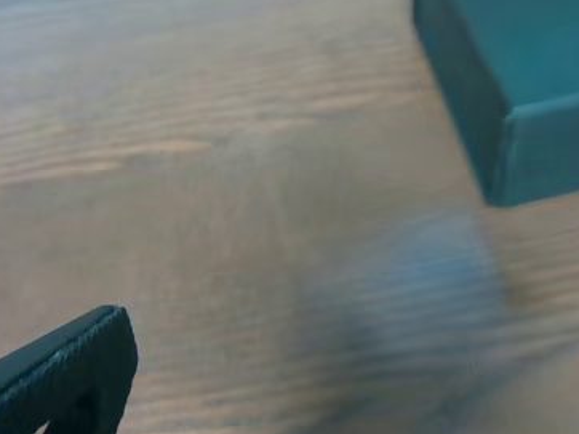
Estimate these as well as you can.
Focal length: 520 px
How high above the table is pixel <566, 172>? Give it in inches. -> 1.0 inches
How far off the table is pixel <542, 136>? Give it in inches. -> 2.4 inches
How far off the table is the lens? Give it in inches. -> 10.1 inches
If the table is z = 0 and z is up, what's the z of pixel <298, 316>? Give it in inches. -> 0.0 inches
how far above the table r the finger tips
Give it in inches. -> 6.4 inches
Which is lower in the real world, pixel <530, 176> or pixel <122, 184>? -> pixel <122, 184>
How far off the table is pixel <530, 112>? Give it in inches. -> 3.2 inches
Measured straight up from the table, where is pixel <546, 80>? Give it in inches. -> 3.3 inches
